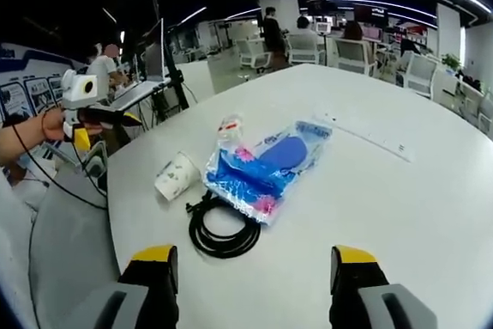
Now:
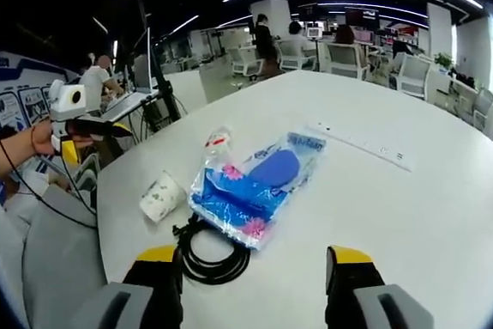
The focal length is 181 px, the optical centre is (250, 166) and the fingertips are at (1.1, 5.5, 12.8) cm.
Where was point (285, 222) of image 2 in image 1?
[294, 200]
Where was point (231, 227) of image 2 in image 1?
[244, 203]
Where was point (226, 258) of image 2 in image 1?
[238, 232]
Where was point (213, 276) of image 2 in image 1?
[224, 250]
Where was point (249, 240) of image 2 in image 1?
[260, 215]
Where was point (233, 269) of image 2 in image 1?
[244, 243]
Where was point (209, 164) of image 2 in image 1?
[223, 146]
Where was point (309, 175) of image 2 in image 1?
[315, 160]
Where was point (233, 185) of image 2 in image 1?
[245, 165]
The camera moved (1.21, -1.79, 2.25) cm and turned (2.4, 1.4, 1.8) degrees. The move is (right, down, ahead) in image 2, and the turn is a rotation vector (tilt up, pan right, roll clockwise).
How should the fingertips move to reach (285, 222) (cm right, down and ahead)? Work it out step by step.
In image 1: (294, 200)
Lens distortion: small
Corrected for the turn = (294, 200) rotated by (-2.4, -1.4, -1.8) degrees = (291, 206)
Shift in y = 206 − 222 = -16 px
Pixels from centre = 206 − 166 = 40 px
Depth = (focal length × move down − pixels from centre × move ahead) ÷ shift = (181 × (-1.79) − 40 × 2.25) ÷ (-16) = (-323.99 − 90) ÷ (-16) = -413.99 ÷ (-16) = 25.9 cm
Right of the camera ≈ 5.3 cm
Down from the camera ≈ 8.4 cm
Offset = (right, down, depth) − fingertips = (5.3, 8.4, 25.9) − (1.1, 5.5, 12.8) = (4.2, 2.9, 13.1) cm
Is that point where the fingertips would close? no
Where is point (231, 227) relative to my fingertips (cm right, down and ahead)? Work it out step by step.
In image 1: (244, 203)
Lens distortion: too large to triangulate
Depth ≈ 24.0 cm
Right of the camera ≈ -2.6 cm
Down from the camera ≈ 8.4 cm
Offset = (right, down, depth) − fingertips = (-2.6, 8.4, 24.0) − (1.1, 5.5, 12.8) = (-3.7, 2.9, 11.2) cm
Is that point where the fingertips would close? no
